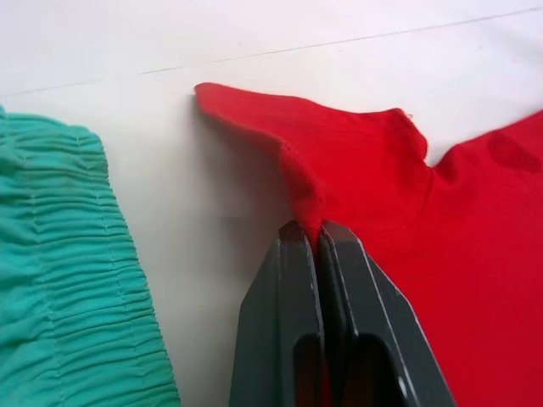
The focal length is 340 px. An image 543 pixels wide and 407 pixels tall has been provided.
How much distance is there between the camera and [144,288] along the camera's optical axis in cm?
9.4

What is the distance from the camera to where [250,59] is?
20.1 centimetres

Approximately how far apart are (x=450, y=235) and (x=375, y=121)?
64mm

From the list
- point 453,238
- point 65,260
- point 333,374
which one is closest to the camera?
point 333,374

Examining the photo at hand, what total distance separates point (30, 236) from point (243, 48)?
0.166 metres

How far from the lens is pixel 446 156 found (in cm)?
16.8

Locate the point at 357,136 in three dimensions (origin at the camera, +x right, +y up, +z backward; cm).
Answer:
(4.0, 3.0, -15.4)

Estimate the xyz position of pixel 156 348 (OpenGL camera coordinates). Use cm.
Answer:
(-2.9, -3.8, -8.5)

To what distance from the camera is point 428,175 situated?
0.149m

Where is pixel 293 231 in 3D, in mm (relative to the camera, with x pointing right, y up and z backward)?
(5, -7, -78)

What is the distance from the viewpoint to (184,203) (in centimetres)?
12.4

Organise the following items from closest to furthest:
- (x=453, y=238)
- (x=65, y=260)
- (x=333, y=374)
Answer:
(x=333, y=374) < (x=65, y=260) < (x=453, y=238)

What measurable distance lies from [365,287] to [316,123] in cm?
10.4

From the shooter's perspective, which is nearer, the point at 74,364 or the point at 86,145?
the point at 74,364

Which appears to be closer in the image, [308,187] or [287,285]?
[287,285]

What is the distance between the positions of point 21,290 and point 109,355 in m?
0.027

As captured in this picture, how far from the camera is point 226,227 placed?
123mm

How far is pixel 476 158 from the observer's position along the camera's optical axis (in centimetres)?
16.7

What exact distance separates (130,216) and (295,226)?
0.063 metres

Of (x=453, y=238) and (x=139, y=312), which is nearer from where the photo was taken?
(x=139, y=312)

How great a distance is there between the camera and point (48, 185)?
0.319 ft

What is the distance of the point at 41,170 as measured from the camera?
0.099m

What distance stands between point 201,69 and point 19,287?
140 mm
